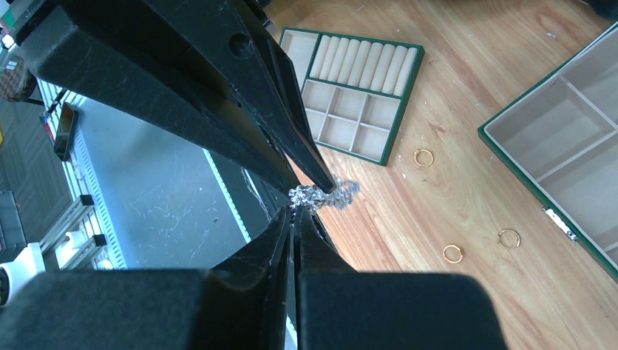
**Question:** What distance separates the spot at pixel <279, 143> from the spot at pixel <366, 78>? Answer in inches.
**Answer:** 12.5

**Question:** what is distance of the spot at pixel <194, 59> to the camera
Answer in inches.
**Answer:** 5.2

**Question:** Can you measure the spot at pixel <147, 155> to the spot at pixel <128, 288>? Answer in inches.
**Answer:** 28.5

**Question:** Please tell me the depth of the spot at pixel <356, 117> as seen from the camera. Answer in inches.
**Answer:** 17.4

